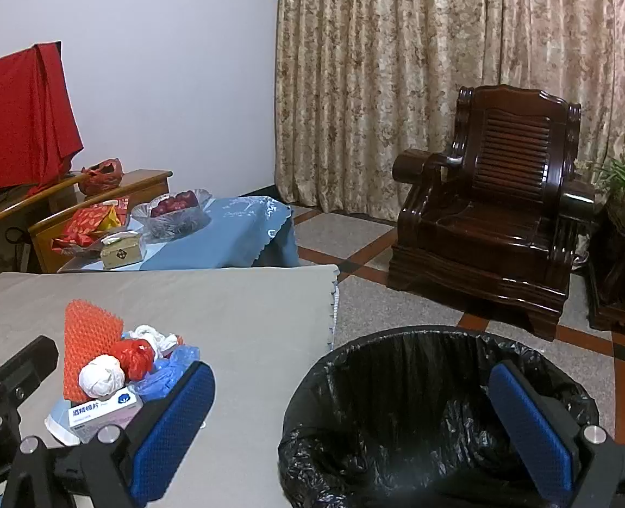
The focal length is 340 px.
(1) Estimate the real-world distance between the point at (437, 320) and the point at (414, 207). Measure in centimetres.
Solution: Looks like 48.6 cm.
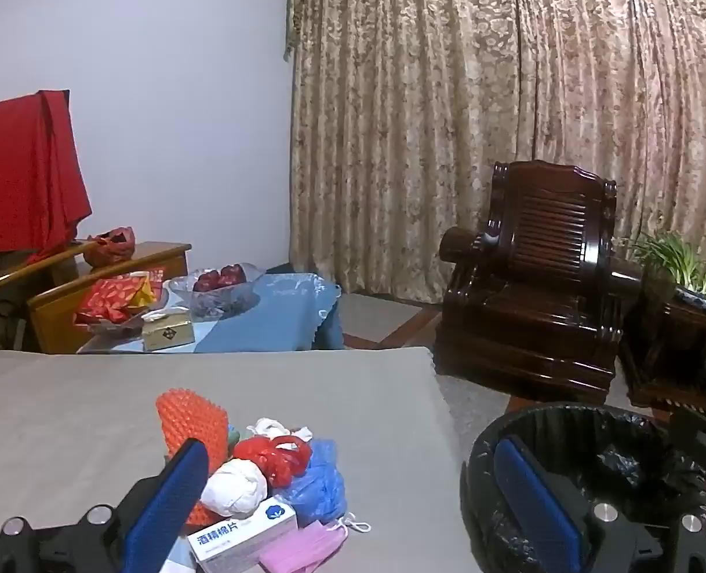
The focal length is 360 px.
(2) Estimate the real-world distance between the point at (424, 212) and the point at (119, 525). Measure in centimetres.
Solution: Looks like 230.7 cm.
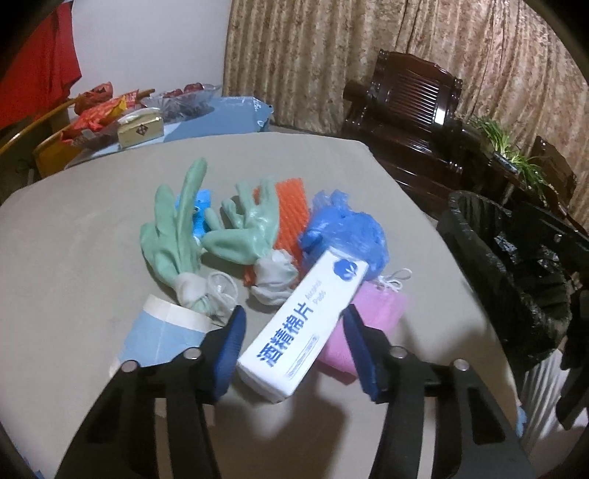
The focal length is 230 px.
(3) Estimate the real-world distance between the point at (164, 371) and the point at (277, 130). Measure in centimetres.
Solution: Looks like 216.5 cm.
